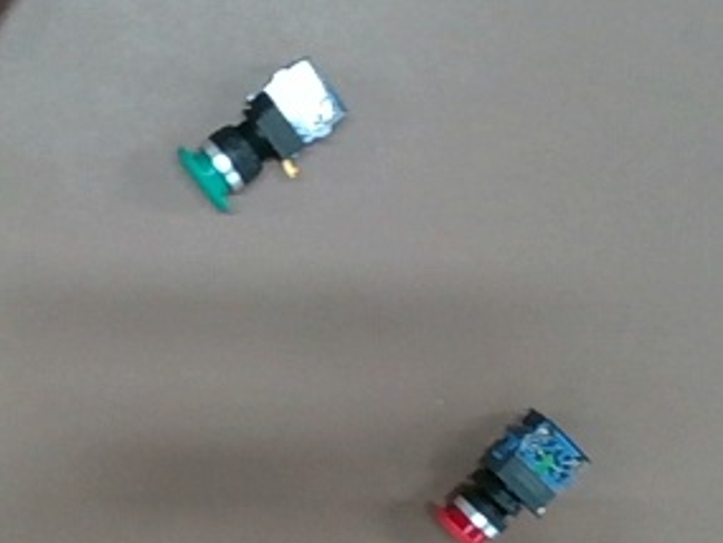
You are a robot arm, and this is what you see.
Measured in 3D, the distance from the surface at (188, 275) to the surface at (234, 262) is 24 mm.
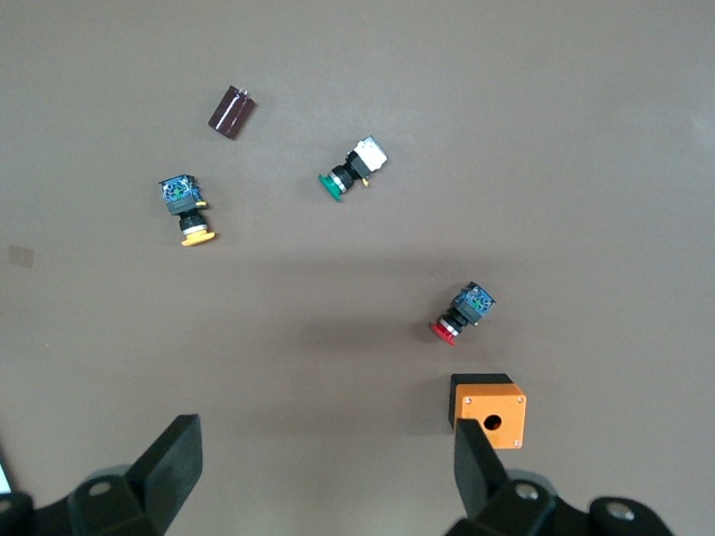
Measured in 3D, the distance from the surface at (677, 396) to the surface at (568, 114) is 414 mm.
